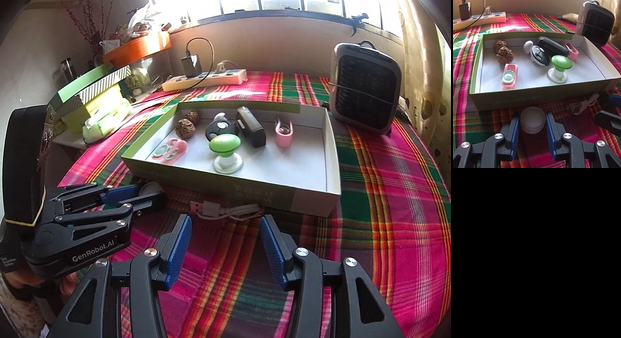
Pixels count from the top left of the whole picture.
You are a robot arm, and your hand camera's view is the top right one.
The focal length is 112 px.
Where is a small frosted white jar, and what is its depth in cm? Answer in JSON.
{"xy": [533, 122], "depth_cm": 10.8}
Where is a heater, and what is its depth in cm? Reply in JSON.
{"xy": [594, 23], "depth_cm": 24.2}
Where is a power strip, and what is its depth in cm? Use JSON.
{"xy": [489, 19], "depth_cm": 31.2}
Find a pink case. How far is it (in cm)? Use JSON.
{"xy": [509, 77], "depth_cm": 13.7}
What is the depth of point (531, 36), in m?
0.21
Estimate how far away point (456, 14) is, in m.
0.38
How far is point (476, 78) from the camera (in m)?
0.13
